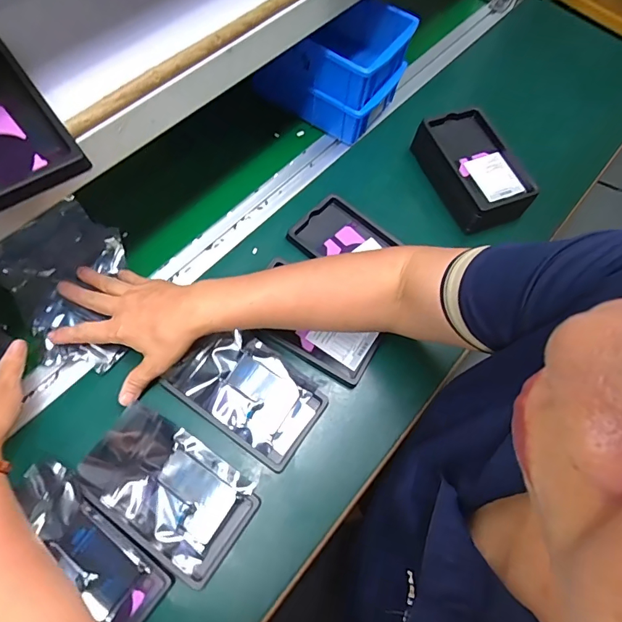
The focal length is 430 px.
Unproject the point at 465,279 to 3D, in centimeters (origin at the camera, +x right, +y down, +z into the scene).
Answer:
(12.6, -2.6, 35.4)

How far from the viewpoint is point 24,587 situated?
11.74 inches

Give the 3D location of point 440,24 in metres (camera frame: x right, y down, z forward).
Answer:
(0.243, -0.537, 0.814)

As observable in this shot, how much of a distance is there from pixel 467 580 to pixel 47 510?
1.232 feet

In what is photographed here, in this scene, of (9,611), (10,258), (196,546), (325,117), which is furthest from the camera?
(325,117)

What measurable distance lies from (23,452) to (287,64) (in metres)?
0.541

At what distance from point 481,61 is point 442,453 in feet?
2.526

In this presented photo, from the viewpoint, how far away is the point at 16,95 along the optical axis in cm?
31.2

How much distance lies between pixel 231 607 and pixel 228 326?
0.255 meters

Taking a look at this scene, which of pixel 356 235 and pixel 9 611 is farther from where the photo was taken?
pixel 356 235

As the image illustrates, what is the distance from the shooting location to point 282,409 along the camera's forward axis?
46.3cm

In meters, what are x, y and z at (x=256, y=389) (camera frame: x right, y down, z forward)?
(-0.059, 0.084, 0.466)

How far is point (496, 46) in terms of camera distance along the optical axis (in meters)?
0.777

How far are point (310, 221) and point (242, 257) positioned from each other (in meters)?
0.099

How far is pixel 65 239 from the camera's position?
496 mm

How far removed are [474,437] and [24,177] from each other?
1.105 feet

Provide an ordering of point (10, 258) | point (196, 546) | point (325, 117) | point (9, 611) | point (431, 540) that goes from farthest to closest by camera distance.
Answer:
point (325, 117)
point (10, 258)
point (196, 546)
point (9, 611)
point (431, 540)

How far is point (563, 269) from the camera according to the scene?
11.04 inches

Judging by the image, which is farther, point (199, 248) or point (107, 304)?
point (199, 248)

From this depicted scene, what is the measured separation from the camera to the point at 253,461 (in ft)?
1.456

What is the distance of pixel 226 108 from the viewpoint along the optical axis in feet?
1.930

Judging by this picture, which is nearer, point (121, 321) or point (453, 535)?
point (453, 535)

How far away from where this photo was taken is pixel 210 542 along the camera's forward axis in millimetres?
409
